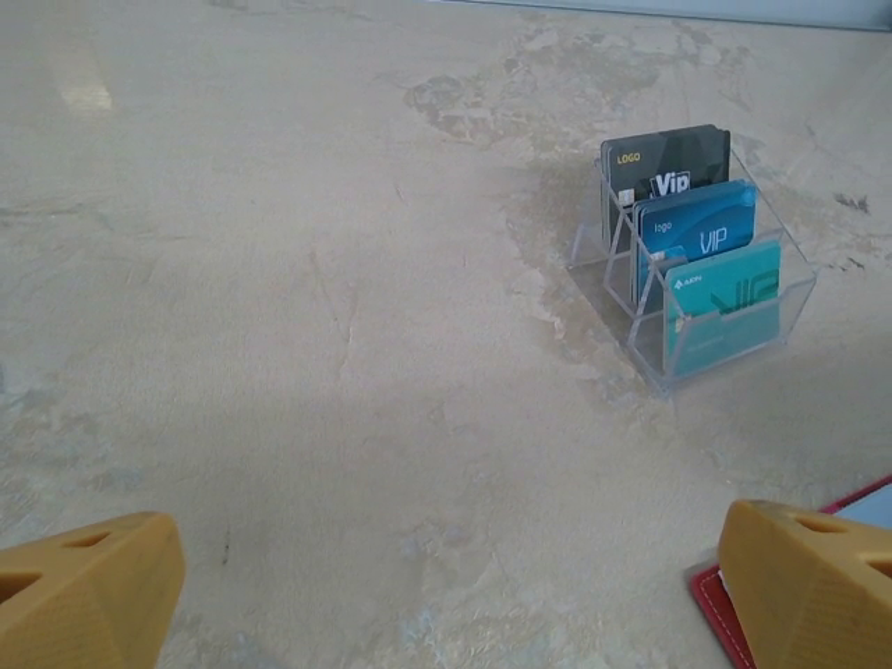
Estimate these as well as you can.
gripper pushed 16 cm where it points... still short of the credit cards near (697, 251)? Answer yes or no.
yes
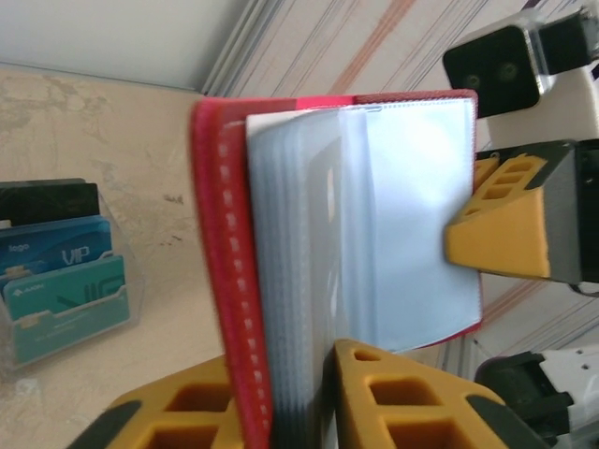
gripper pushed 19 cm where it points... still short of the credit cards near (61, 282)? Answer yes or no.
no
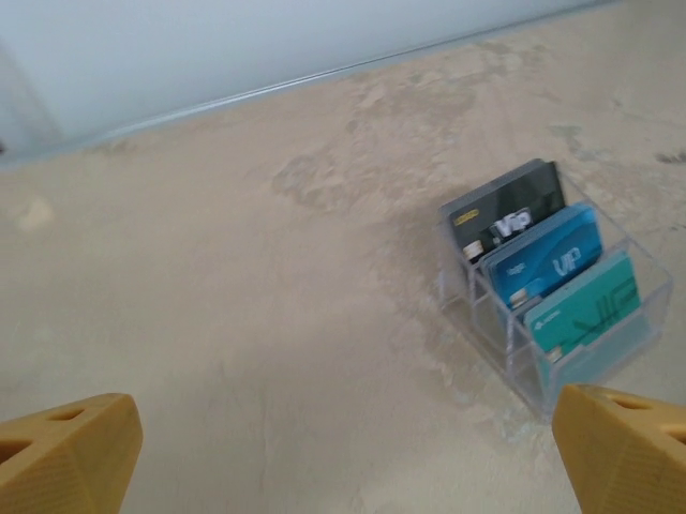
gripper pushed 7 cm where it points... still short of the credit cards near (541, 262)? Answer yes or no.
yes
